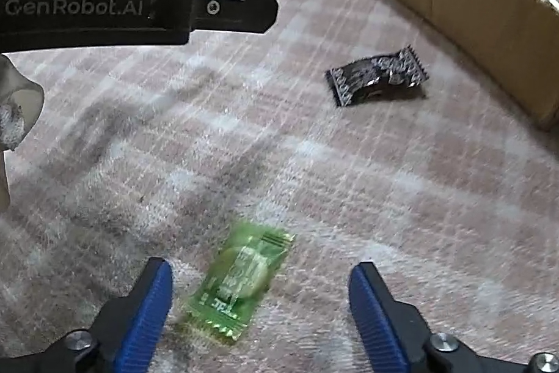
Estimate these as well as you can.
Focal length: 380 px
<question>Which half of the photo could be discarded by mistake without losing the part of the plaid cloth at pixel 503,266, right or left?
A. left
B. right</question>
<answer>A</answer>
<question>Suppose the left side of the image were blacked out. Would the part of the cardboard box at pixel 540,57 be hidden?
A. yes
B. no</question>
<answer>B</answer>
